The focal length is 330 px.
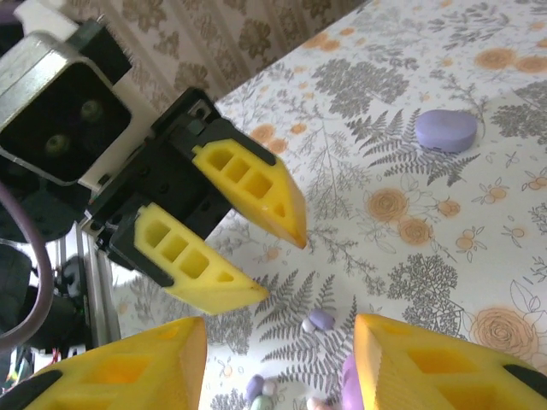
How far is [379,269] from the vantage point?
0.308 m

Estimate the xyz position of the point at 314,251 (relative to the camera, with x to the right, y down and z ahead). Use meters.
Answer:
(0.040, 0.048, 0.344)

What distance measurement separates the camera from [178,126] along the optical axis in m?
0.170

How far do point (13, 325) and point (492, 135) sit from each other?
519mm

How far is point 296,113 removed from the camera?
18.86 inches

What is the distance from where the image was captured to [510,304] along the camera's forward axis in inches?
10.04

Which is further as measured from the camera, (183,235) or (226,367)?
(226,367)

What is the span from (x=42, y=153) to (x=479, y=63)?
46.7 cm

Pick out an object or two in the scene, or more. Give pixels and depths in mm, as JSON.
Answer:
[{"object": "purple-and-white earbud", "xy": [318, 319], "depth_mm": 291}]

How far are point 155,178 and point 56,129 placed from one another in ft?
0.192

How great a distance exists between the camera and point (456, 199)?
31.9 cm

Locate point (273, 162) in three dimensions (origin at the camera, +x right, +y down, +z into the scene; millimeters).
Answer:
(-1, -19, 150)

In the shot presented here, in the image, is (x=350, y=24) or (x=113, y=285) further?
(x=350, y=24)

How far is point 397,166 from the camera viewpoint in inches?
14.33

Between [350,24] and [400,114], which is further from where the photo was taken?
[350,24]

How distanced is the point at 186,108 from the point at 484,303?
0.864 feet

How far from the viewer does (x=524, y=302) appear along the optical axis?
253mm

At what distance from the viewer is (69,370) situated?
6.4 cm
